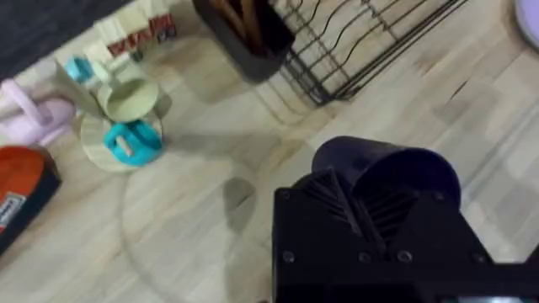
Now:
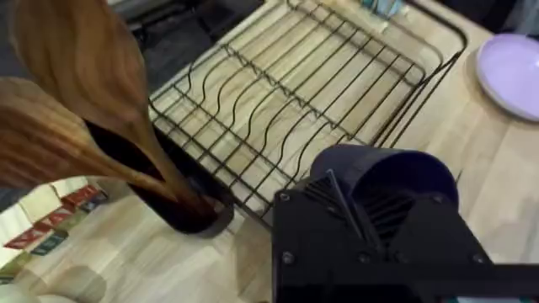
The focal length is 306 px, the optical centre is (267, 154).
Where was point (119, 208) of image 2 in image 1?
[184, 44]
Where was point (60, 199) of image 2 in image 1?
[147, 19]
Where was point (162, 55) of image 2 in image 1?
out of view
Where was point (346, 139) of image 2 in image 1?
[381, 28]
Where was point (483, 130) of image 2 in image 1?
[501, 49]
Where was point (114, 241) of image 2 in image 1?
[180, 70]
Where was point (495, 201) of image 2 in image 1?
[487, 109]
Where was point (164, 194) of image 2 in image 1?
[240, 28]
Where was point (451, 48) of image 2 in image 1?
out of view
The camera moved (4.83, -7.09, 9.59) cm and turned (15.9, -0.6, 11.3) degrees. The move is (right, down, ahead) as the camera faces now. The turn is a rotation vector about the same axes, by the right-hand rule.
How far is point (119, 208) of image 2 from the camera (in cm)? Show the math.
Same point in image 1: (184, 44)
Lens distortion: small
Without the rotation = (184, 44) rotated by (-15.9, 0.6, -11.3) degrees = (181, 150)
Shift in x = 181 - 119 = 62 px
Pixels from centre = 181 - 267 = -86 px
Depth = (focal length * move right - pixels from centre * move ahead) / shift = (306 * 4.83 - (-86) * 9.59) / 62 = (1477.98 - (-824.74)) / 62 = 2302.72 / 62 = 37.1 cm
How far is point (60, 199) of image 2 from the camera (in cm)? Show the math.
Same point in image 1: (147, 19)
Lens distortion: small
Without the rotation = (147, 19) rotated by (-15.9, 0.6, -11.3) degrees = (144, 135)
Shift in x = 144 - 60 = 84 px
Pixels from centre = 144 - 267 = -123 px
Depth = (focal length * move right - pixels from centre * move ahead) / shift = (306 * 4.83 - (-123) * 9.59) / 84 = (1477.98 - (-1179.57)) / 84 = 2657.55 / 84 = 31.6 cm
